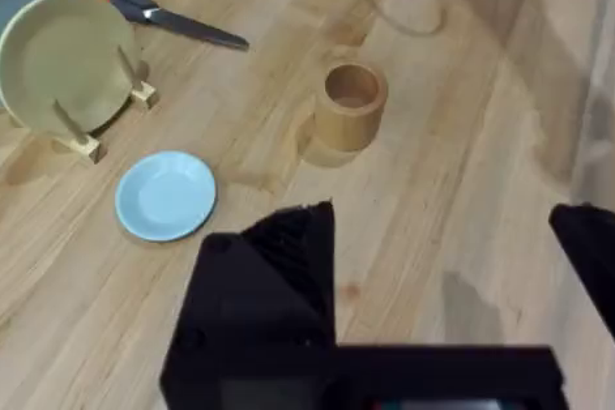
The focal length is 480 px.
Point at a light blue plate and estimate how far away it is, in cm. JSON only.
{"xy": [166, 186], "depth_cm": 39.5}
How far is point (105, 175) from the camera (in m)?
0.40
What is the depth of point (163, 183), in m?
0.40
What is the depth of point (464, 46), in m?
0.48
